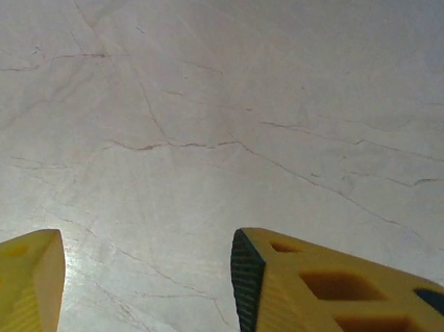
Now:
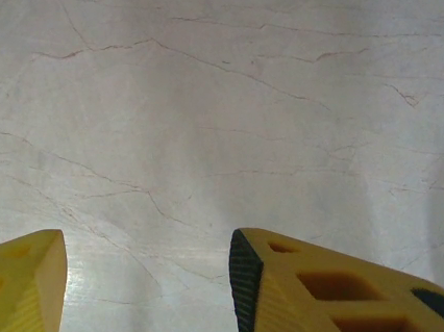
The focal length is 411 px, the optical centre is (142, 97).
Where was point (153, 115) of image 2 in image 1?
[229, 220]
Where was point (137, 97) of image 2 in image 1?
[213, 200]
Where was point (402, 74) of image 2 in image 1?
out of view
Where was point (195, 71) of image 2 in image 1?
[280, 180]
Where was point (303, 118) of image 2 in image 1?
[391, 243]
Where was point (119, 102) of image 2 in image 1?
[194, 203]
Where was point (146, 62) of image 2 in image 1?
[228, 165]
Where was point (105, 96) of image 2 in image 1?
[180, 195]
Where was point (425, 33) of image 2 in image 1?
out of view
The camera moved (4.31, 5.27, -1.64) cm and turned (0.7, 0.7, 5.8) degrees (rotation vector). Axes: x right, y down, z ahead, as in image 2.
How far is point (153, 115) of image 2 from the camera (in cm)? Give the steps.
Same point in image 1: (229, 220)
Lens distortion: small
Without the rotation = (229, 220) rotated by (-0.7, -0.7, -5.8) degrees = (236, 216)
Shift in y = 216 - 115 = 101 px
Pixels from centre = 216 - 97 = 119 px
Depth = (focal length * move down - pixels from centre * move ahead) / shift = (411 * 5.27 - 119 * (-1.64)) / 101 = (2165.97 - (-195.16)) / 101 = 2361.13 / 101 = 23.4 cm
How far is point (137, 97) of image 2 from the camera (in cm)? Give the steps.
Same point in image 1: (213, 200)
Lens distortion: small
Without the rotation = (213, 200) rotated by (-0.7, -0.7, -5.8) degrees = (218, 198)
Shift in y = 198 - 97 = 101 px
Pixels from centre = 198 - 97 = 101 px
Depth = (focal length * move down - pixels from centre * move ahead) / shift = (411 * 5.27 - 101 * (-1.64)) / 101 = (2165.97 - (-165.64)) / 101 = 2331.61 / 101 = 23.1 cm
